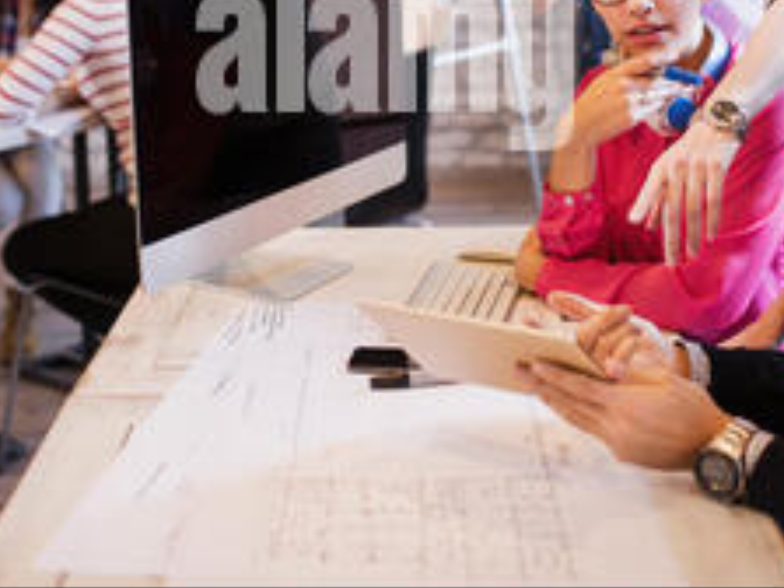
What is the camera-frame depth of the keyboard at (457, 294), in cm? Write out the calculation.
Opposite edges: (415, 283), (522, 298)
Real size across the line of sight ≈ 13.2 cm
Size in pixels = √((522 - 415)² + (298 - 283)²) = 108 px
Focal length ≈ 1350 px
Distance from the camera = focal length × real size / size in pixels = 1350 × 13.2 / 108 = 165.0 cm
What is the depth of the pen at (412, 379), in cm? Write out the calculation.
Opposite edges: (370, 387), (450, 380)
Real size across the line of sight ≈ 8.1 cm
Size in pixels = √((450 - 370)² + (387 - 380)²) = 80 px
Distance from the camera = focal length × real size / size in pixels = 1350 × 8.1 / 80 = 136.7 cm
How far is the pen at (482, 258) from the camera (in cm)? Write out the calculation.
Opposite edges: (457, 254), (514, 260)
Real size across the line of sight ≈ 7.6 cm
Size in pixels = √((514 - 457)² + (260 - 254)²) = 57 px
Distance from the camera = focal length × real size / size in pixels = 1350 × 7.6 / 57 = 180.0 cm
